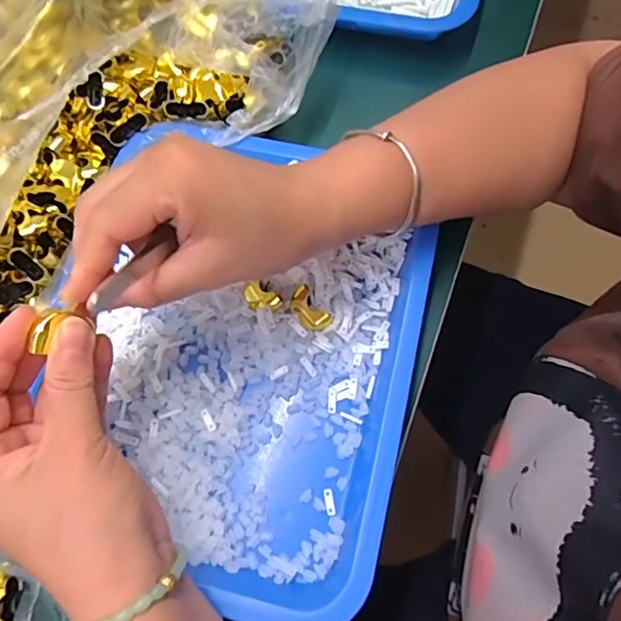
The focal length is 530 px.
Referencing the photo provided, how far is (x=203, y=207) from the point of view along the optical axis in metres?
0.23

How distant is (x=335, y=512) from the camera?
298mm

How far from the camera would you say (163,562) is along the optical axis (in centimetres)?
23.6

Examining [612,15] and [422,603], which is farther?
[612,15]

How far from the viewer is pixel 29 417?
0.840ft

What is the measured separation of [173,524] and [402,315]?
181mm

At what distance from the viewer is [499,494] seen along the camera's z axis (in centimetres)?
30.9

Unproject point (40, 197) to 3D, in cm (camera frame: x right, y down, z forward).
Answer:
(-17.6, -7.4, 34.3)

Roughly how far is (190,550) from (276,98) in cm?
30.1

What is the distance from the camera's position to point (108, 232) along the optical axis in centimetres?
22.8

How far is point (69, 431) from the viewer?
8.94 inches

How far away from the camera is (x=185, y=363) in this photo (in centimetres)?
33.4

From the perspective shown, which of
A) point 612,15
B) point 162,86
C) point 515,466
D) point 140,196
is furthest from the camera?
point 612,15

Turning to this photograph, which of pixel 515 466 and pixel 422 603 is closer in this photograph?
pixel 515 466

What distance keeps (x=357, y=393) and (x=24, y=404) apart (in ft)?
0.59

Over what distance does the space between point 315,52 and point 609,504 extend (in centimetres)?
32.5

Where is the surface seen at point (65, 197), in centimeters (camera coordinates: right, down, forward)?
(-16.0, -7.4, 34.3)

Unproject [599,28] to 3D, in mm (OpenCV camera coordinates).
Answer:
(720, -703, 1310)

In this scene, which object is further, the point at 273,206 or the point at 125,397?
the point at 125,397

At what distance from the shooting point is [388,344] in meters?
0.32

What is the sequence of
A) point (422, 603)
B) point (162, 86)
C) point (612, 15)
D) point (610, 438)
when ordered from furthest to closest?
point (612, 15) → point (422, 603) → point (162, 86) → point (610, 438)

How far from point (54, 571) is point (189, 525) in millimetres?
87

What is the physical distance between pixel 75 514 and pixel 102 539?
0.01m
